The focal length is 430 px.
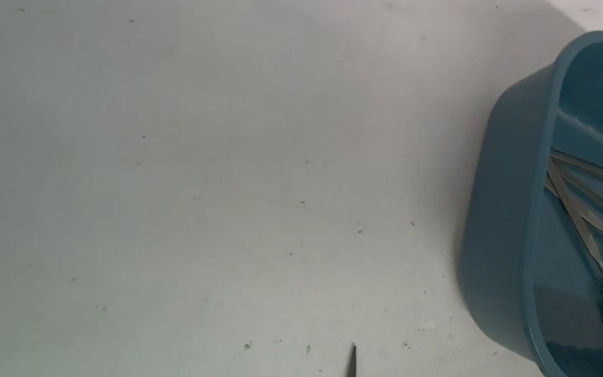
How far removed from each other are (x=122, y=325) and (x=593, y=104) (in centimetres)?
25.8

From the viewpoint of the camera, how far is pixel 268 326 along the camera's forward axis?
0.193 metres

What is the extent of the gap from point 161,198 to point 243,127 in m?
0.038

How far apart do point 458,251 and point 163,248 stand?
135 mm

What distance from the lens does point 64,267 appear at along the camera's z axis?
0.577 ft

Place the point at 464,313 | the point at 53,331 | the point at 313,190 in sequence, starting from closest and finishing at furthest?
1. the point at 53,331
2. the point at 313,190
3. the point at 464,313

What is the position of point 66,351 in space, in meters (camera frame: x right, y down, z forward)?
(-0.070, 0.048, 0.176)

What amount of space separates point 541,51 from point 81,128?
0.244 m

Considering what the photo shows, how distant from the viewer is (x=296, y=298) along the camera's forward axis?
197mm

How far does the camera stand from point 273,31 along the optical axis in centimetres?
19.8

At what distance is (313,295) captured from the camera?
19.8 centimetres

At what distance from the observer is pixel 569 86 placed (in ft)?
0.714

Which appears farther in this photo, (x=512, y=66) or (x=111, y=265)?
(x=512, y=66)

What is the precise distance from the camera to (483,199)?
0.660 ft

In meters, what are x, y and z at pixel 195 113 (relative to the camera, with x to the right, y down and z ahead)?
(-0.038, -0.028, 0.189)

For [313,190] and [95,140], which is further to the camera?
[313,190]

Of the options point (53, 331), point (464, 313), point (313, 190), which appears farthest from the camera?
point (464, 313)

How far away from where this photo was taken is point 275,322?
194mm

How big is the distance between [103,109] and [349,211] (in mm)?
99

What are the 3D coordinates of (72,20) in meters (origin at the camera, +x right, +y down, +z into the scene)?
(-0.074, -0.056, 0.179)

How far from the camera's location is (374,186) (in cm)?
20.9

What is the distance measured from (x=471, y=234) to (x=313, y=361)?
3.52 inches

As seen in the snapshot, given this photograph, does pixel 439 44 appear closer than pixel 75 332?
No
